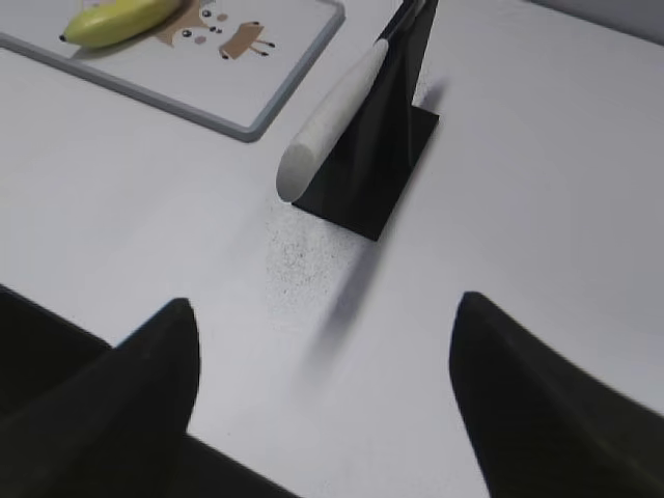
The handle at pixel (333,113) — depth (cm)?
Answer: About 27.4 cm.
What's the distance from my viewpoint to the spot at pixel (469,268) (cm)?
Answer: About 39.7 cm.
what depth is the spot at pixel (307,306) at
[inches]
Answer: About 14.6 in.
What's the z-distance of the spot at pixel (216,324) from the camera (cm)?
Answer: About 36.0 cm.
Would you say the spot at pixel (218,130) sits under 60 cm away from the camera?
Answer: Yes.
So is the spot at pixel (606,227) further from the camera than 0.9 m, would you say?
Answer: No.
